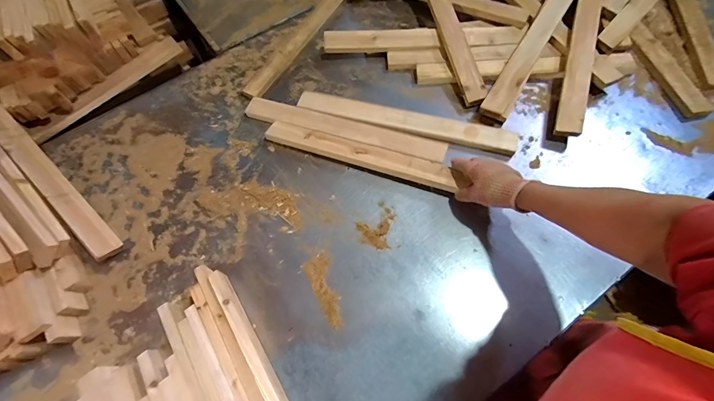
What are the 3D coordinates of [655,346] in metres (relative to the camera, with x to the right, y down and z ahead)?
(0.200, 0.098, 0.222)

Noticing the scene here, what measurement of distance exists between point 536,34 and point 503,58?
88 millimetres

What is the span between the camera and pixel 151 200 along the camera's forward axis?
73.7cm

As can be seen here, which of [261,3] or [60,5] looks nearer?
[60,5]

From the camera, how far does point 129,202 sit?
741mm

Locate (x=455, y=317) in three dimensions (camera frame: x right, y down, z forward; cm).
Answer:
(17.4, 20.7, 58.8)

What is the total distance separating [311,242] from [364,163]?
0.202 m

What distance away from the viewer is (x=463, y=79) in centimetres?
79.3

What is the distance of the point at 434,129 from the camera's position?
73.8 cm

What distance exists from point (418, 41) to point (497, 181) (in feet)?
1.601

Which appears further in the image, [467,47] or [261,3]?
[261,3]

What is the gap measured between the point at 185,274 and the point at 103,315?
0.536ft

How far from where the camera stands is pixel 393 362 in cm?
55.4

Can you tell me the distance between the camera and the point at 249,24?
3.351 feet

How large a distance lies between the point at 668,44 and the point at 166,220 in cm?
130.7

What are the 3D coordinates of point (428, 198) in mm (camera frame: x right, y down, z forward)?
(148, -3, 689)

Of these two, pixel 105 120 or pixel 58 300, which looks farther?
pixel 105 120

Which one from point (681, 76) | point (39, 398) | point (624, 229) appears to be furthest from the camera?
point (681, 76)

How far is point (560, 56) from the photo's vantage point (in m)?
0.836

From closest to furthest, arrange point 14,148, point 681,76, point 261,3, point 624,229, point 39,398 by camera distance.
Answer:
point 624,229
point 39,398
point 14,148
point 681,76
point 261,3

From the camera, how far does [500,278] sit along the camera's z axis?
2.004ft

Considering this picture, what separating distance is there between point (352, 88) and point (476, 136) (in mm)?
337

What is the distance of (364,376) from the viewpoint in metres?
0.546
